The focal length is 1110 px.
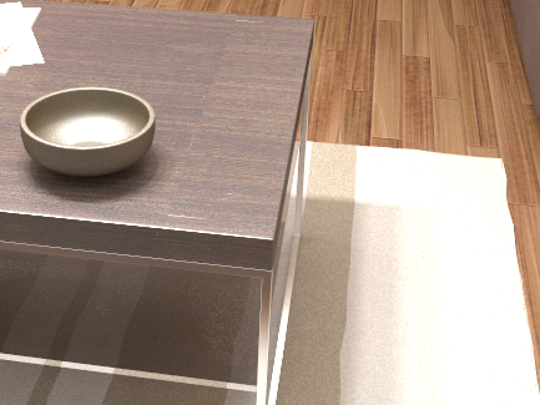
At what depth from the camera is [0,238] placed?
1693 mm

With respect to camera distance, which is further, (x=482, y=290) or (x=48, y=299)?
(x=482, y=290)

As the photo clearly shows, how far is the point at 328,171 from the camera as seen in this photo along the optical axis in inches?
115

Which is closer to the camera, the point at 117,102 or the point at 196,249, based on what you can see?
the point at 196,249

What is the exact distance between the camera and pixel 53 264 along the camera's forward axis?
6.73 feet

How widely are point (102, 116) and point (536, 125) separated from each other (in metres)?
1.69

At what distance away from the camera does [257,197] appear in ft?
5.69

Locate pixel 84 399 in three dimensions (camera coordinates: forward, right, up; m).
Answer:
(2.13, -0.36, -0.38)

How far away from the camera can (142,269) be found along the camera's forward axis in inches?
80.8

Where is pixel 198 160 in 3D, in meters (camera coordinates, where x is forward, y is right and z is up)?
(1.83, -0.12, 0.07)

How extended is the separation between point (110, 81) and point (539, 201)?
1.27 meters

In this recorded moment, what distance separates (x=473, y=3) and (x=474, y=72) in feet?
1.96

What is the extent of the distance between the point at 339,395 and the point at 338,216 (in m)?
0.64

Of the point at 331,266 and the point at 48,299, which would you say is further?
the point at 331,266

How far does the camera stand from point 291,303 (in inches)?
95.5

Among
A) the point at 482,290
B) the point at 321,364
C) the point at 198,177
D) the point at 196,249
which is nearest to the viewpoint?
the point at 196,249

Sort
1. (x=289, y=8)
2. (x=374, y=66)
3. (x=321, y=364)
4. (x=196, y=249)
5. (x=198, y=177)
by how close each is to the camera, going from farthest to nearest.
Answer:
(x=289, y=8)
(x=374, y=66)
(x=321, y=364)
(x=198, y=177)
(x=196, y=249)

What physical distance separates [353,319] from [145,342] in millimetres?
645

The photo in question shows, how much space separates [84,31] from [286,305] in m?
0.72

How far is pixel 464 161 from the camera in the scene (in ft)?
9.83

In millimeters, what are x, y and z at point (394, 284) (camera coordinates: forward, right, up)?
(2504, 271, -179)

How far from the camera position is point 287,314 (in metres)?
2.38

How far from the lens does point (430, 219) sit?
2737 millimetres
